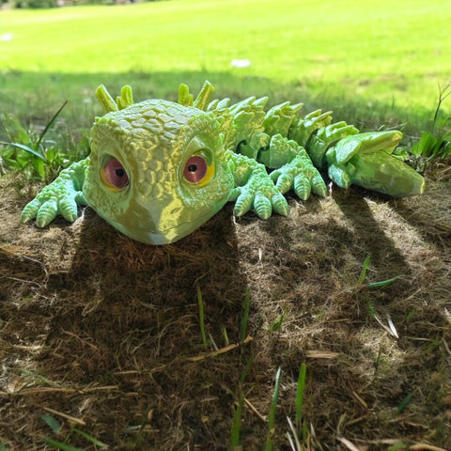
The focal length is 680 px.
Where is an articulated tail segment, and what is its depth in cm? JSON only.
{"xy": [356, 155], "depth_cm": 39.5}
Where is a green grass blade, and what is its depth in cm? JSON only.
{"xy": [300, 395], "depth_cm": 28.2}
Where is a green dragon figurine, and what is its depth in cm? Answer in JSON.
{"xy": [212, 163], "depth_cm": 34.1}
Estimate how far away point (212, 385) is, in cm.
29.7
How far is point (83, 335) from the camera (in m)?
0.315
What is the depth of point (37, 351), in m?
0.309
